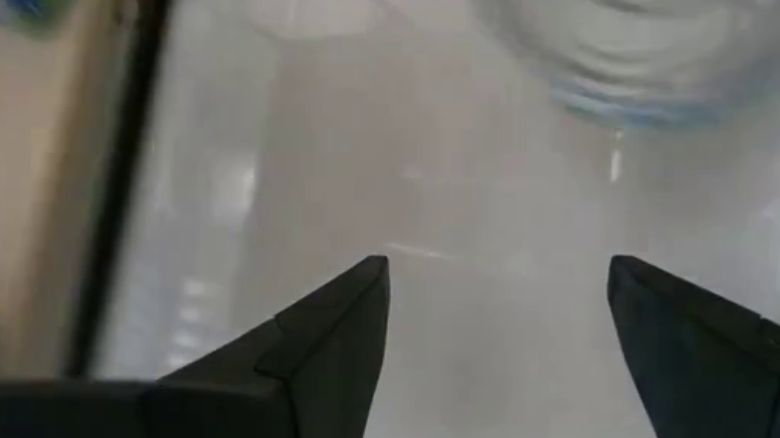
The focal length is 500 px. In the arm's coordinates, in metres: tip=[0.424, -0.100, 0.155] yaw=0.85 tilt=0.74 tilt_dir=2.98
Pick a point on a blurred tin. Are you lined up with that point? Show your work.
Blurred tin: pixel (668, 13)
Going straight down, the gripper lands at: (618, 301)
Offset right in the picture ≈ 0.039 m
Offset up in the picture ≈ 0.149 m
Picture right, in the arm's axes = (cos(yaw), sin(yaw)) = (cos(0.85), sin(0.85)) = (0.660, 0.751)
Picture up, in the arm's axes = (-sin(yaw), cos(yaw)) = (-0.751, 0.660)
Move = offset right * picture right + offset up * picture up = 0.039 * (0.660, 0.751) + 0.149 * (-0.751, 0.660) = (-0.086, 0.128) m
New position = tip + move = (0.424, -0.100) + (-0.086, 0.128) = (0.338, 0.028) m
Length of the move = sqrt((-0.086)^2 + 0.128^2) = 0.154 m
Lined up (within 0.02 m)? 0.154 >= 0.02, so no
